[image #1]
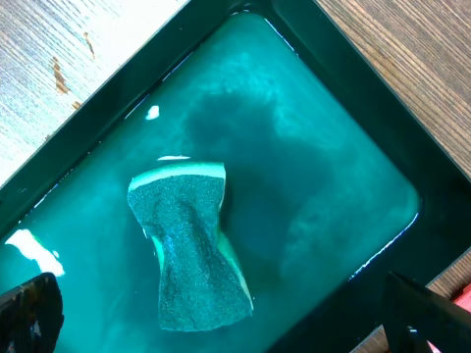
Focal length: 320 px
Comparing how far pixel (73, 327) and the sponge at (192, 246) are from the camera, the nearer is the sponge at (192, 246).
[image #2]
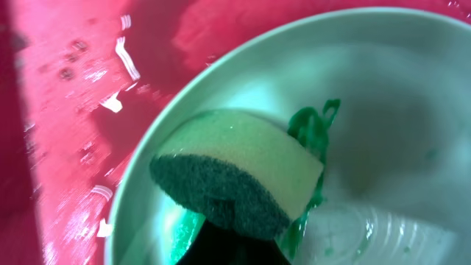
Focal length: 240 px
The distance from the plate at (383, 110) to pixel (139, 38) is 102 mm.
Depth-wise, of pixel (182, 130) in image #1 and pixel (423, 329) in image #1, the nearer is pixel (423, 329) in image #1.
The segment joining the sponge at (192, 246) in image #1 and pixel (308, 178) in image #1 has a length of 83 mm.
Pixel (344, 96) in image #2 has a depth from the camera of 97 mm.
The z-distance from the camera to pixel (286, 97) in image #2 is 96 mm.
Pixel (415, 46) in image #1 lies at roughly 201 mm from the camera.
